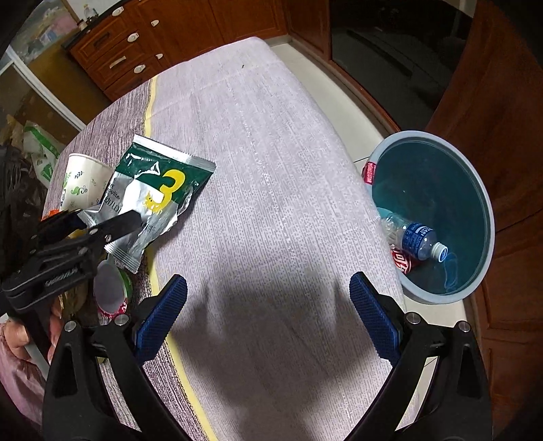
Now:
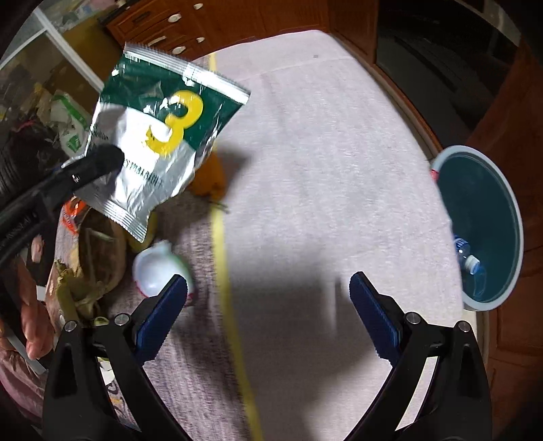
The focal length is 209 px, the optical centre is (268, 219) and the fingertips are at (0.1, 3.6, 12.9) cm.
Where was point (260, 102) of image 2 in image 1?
[187, 124]
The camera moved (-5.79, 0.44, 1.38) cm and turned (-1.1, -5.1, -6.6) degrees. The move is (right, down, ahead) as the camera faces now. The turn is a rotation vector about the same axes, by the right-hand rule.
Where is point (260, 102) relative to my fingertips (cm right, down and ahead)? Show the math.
In image 1: (187, 124)
Lens distortion: too large to triangulate
Depth by eye ≈ 21.7 cm
Right of the camera ≈ -0.9 cm
Down from the camera ≈ -13.6 cm
From the fingertips = (right, down, depth) − fingertips = (-0.9, -13.6, 21.7) − (0.1, 3.6, 12.9) = (-1.0, -17.2, 8.8) cm
Between the fingers? no
